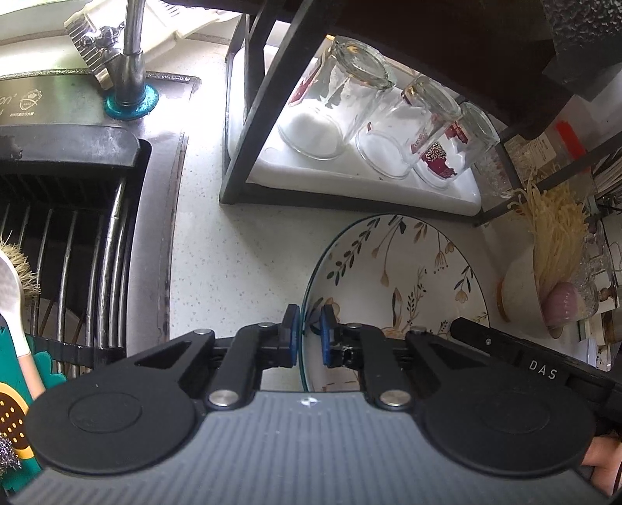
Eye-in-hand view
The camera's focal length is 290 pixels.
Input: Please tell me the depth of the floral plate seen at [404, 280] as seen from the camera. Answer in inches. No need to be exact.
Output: 9 in
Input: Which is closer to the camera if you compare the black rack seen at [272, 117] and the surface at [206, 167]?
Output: the black rack seen at [272, 117]
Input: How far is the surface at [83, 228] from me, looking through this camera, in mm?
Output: 190 mm
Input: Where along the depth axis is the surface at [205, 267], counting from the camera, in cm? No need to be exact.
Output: 16 cm
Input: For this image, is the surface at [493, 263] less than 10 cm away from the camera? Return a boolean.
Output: false
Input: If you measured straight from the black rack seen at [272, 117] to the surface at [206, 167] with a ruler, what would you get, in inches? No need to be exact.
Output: 4 in
